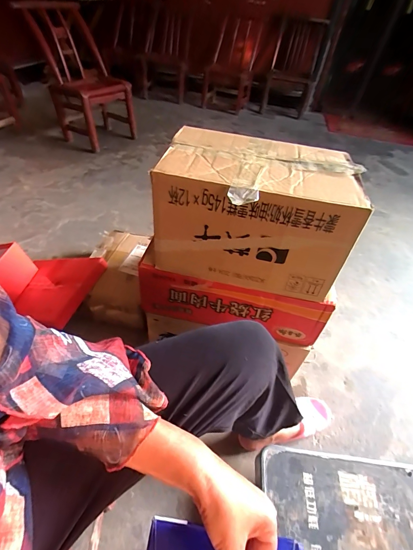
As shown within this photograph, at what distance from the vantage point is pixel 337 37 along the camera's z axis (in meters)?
1.974

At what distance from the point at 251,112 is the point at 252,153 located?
7.127ft

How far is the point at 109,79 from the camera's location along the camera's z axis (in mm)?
1869

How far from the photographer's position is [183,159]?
1.614 feet

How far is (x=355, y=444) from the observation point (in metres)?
0.707

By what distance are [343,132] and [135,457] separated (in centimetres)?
249.0

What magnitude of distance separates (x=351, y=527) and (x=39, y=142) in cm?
216.2

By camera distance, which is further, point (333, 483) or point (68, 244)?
point (68, 244)

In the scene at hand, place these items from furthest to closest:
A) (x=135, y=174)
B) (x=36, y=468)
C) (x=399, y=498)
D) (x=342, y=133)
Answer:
(x=342, y=133), (x=135, y=174), (x=399, y=498), (x=36, y=468)

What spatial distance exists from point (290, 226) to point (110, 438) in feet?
1.198

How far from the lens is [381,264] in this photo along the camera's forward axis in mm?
1174

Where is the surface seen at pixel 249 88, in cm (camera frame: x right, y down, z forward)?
(33.2, -143.9, 228.1)

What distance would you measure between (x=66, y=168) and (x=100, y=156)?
0.200 meters

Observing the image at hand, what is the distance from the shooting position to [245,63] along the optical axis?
2300 mm

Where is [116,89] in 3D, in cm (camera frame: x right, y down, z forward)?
(-50.9, -105.1, 168.0)

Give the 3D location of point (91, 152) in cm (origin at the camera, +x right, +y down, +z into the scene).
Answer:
(-66.2, -70.6, 170.1)

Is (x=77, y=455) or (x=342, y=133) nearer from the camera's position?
(x=77, y=455)

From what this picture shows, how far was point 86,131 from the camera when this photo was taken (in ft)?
5.384

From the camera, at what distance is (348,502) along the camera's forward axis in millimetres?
548

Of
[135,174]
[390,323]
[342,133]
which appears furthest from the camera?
[342,133]

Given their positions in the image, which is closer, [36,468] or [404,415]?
[36,468]

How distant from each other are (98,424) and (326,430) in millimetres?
651

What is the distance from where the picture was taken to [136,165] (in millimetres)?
1595
